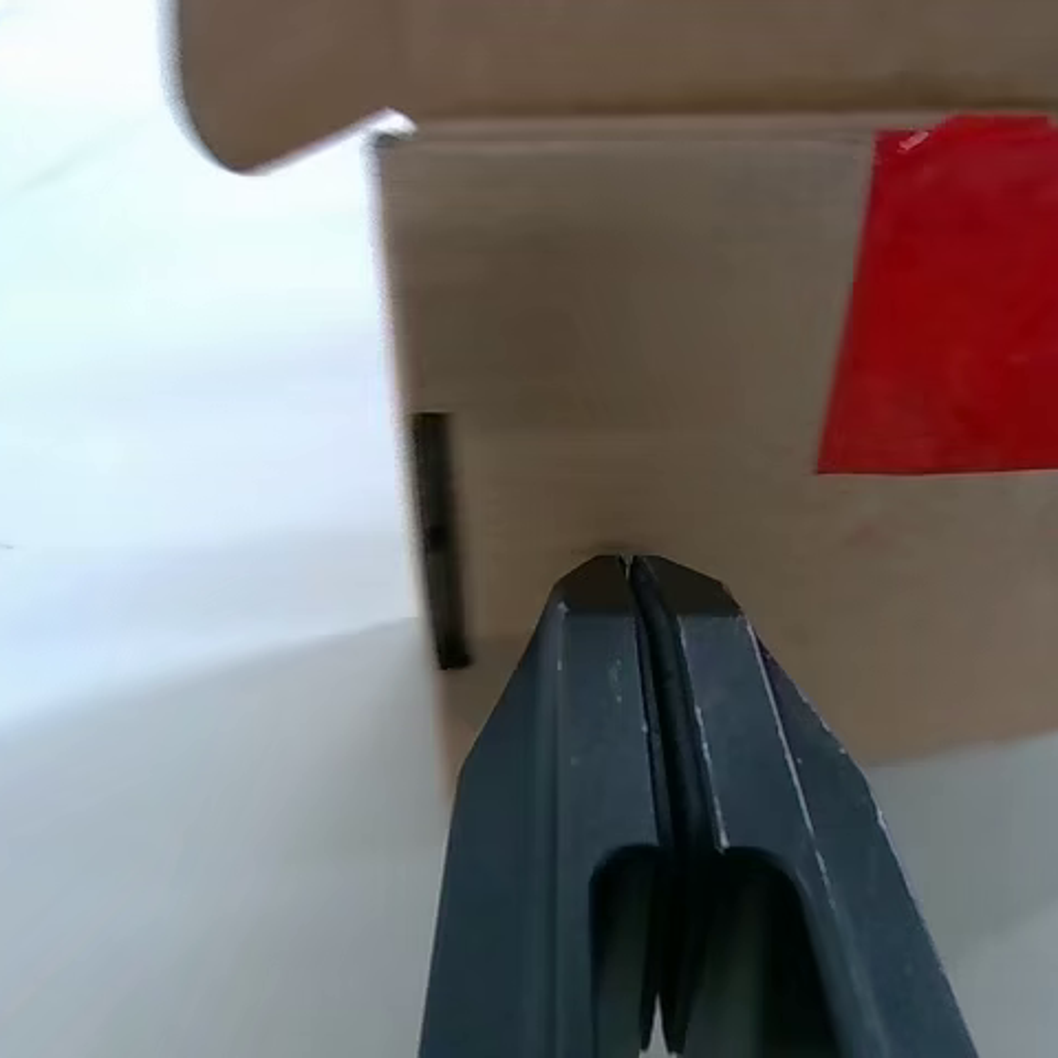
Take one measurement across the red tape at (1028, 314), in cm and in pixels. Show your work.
Actual size ≈ 3.7 cm
Edges: (1028, 117), (1028, 470)
Size in pixels = 470 − 117 = 353 px
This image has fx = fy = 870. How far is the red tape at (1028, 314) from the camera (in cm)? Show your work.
Distance = focal length × actual size ÷ size in pixels = 870 × 3.7 ÷ 353 = 9.1 cm
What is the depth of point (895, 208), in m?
0.083
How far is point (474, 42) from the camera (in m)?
0.078
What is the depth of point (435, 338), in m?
0.085
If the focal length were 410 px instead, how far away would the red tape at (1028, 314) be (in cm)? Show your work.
Distance = focal length × actual size ÷ size in pixels = 410 × 3.7 ÷ 353 = 4.3 cm
